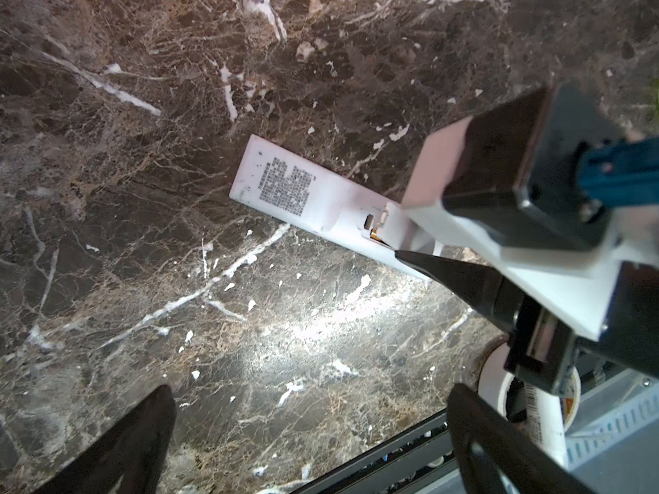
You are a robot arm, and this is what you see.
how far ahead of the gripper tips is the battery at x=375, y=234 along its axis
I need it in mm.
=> Approx. 119 millimetres.
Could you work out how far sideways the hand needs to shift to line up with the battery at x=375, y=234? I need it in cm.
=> 5.1 centimetres to the right.
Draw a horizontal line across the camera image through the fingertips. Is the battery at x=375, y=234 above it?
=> Yes.
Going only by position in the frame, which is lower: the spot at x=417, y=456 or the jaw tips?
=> The spot at x=417, y=456.
